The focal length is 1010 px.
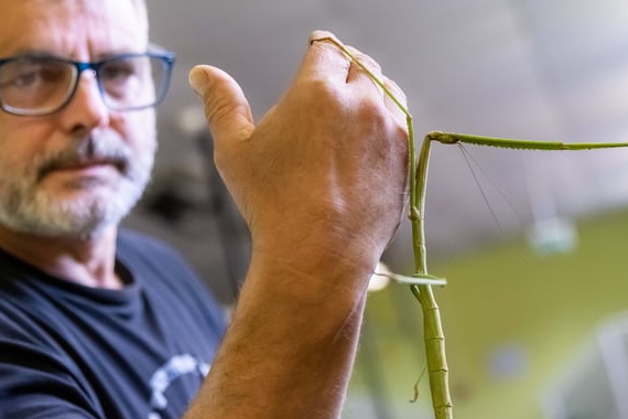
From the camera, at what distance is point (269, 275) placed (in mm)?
652

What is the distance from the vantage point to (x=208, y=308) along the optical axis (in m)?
1.61

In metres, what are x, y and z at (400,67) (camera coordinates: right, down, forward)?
(0.49, -0.81, 5.74)

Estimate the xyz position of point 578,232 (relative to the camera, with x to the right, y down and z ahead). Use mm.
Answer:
(3477, 296, 13045)

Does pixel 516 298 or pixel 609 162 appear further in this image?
pixel 516 298

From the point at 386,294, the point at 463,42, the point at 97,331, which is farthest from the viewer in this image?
the point at 386,294

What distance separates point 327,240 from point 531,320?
12812 mm

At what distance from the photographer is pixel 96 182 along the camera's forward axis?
1.14m

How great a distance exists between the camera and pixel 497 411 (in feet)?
42.2

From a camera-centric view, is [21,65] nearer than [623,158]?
Yes

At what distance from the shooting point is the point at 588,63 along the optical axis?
6.53m

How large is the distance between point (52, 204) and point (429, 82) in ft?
16.7

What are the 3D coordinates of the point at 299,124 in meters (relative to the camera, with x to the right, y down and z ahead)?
(-0.01, -0.05, 0.65)

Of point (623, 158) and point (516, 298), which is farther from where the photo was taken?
point (516, 298)

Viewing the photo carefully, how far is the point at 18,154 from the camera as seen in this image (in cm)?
113

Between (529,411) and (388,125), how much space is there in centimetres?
1262

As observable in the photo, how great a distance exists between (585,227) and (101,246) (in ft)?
40.3

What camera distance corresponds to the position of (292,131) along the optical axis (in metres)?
0.65

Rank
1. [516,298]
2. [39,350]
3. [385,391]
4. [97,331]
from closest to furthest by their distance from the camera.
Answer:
[39,350]
[97,331]
[385,391]
[516,298]

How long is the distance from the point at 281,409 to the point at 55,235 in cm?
60

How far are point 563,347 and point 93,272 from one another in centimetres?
1216

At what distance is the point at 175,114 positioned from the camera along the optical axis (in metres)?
5.79

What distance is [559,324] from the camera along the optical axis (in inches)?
510
